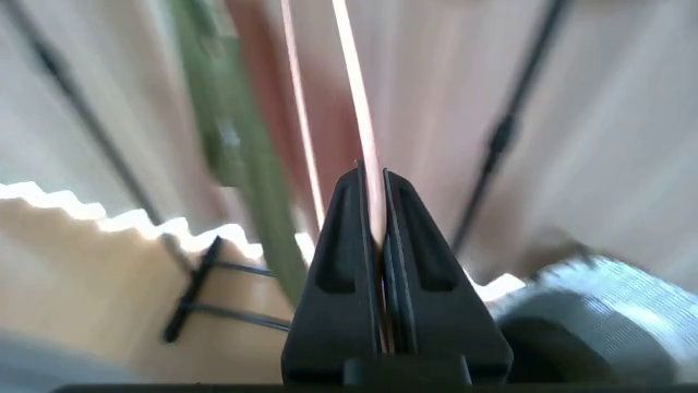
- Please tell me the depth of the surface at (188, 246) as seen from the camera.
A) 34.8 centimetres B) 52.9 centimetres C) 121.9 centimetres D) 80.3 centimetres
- C
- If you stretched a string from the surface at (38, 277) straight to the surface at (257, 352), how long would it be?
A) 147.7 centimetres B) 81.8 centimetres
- B
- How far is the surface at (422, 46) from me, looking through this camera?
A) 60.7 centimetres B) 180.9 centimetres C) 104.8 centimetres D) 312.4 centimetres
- A
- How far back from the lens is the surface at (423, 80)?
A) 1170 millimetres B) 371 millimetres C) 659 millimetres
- C
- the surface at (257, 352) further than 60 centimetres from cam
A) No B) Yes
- B
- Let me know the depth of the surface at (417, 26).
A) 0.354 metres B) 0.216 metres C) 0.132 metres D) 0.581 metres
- D
